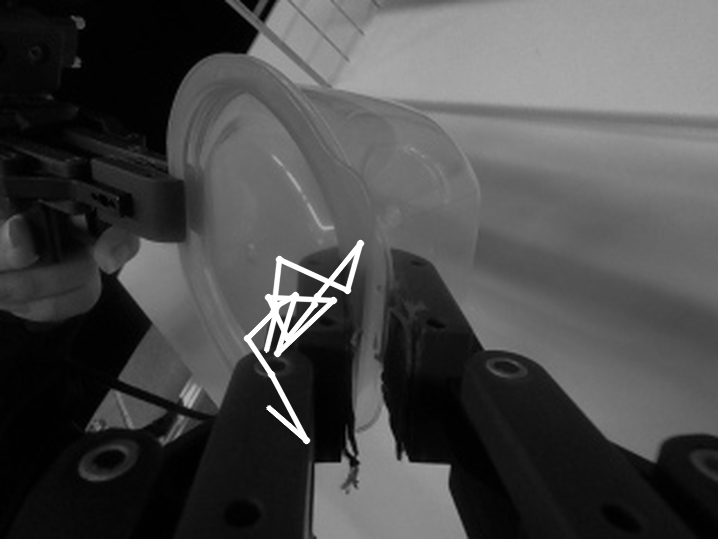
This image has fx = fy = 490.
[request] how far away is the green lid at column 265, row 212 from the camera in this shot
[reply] 132 mm
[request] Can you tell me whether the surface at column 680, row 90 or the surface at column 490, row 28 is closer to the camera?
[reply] the surface at column 680, row 90
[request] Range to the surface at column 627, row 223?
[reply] 223 mm
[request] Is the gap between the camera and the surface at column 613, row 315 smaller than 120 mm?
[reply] no
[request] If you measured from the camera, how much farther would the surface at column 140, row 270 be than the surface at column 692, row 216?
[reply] 307 mm
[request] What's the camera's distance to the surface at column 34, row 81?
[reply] 206 mm
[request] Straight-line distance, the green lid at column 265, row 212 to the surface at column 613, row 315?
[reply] 157 mm
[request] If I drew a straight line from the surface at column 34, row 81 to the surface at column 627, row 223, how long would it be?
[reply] 270 mm
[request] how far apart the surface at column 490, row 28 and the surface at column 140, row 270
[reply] 411 mm
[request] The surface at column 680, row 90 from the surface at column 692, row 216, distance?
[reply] 55 mm
